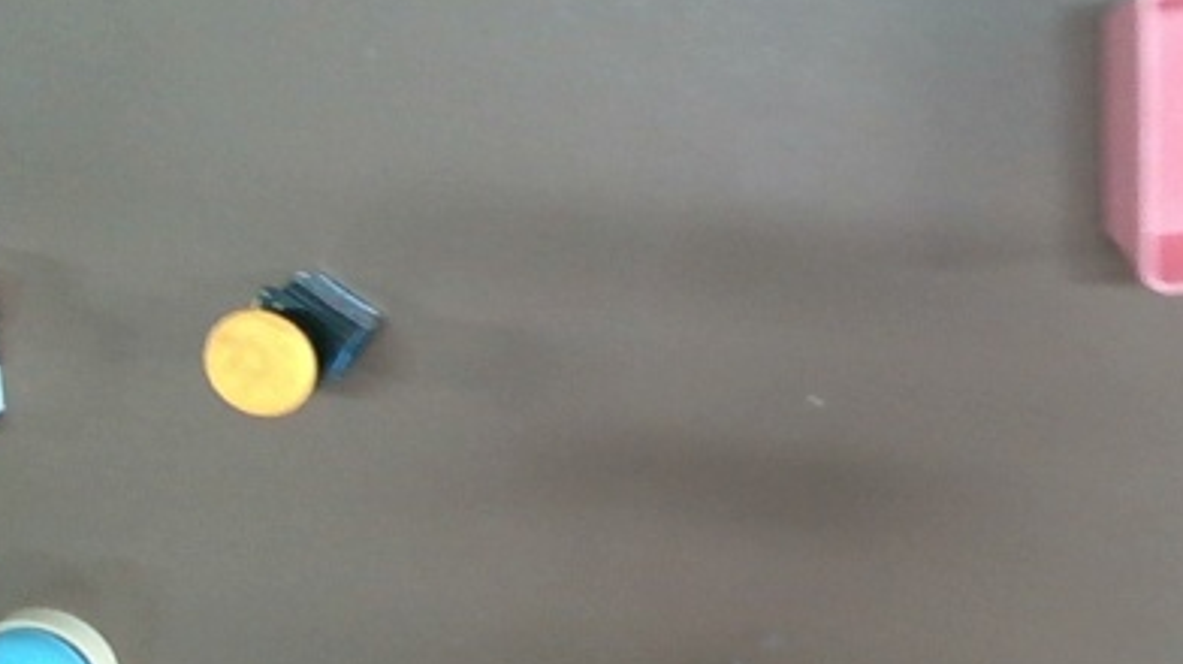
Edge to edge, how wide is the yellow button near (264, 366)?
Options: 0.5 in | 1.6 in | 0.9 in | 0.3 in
1.6 in
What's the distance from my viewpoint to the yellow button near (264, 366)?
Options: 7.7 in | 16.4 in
16.4 in
